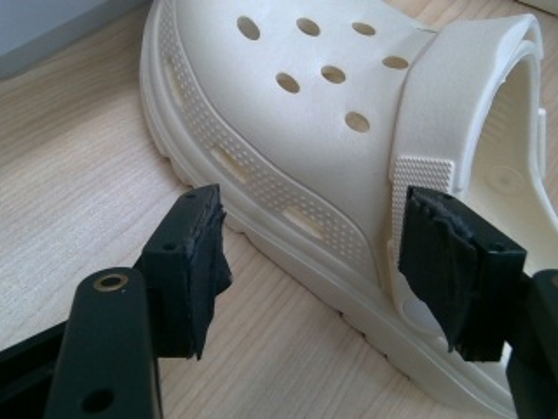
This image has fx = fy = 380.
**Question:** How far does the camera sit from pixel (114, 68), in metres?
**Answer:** 0.177 m

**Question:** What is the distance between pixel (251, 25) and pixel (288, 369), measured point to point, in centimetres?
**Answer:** 14.0 cm

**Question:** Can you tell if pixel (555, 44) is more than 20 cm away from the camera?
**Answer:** yep

